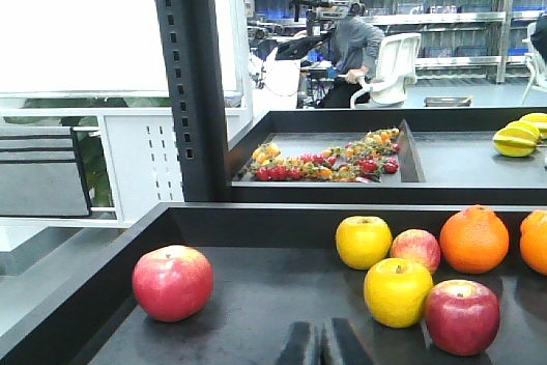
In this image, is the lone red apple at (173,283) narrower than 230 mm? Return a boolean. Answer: true
